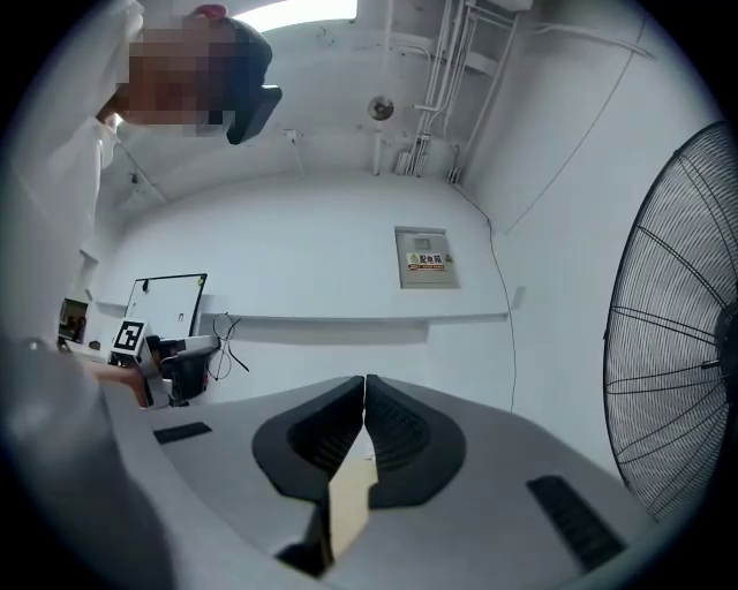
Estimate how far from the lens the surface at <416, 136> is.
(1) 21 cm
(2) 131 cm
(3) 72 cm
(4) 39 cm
(2)
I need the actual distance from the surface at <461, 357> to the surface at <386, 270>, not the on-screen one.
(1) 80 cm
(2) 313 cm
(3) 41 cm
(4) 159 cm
(1)
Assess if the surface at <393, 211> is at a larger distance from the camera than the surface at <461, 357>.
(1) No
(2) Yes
(2)
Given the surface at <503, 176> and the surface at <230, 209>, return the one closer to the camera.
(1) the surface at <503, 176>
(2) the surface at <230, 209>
(1)
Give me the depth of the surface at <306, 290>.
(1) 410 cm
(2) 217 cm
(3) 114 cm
(3)
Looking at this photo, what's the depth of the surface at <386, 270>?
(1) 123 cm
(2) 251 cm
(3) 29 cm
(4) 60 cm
(1)
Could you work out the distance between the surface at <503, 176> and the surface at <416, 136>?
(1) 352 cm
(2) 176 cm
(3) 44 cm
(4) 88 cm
(4)
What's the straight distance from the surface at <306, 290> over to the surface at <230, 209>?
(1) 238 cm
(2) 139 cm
(2)
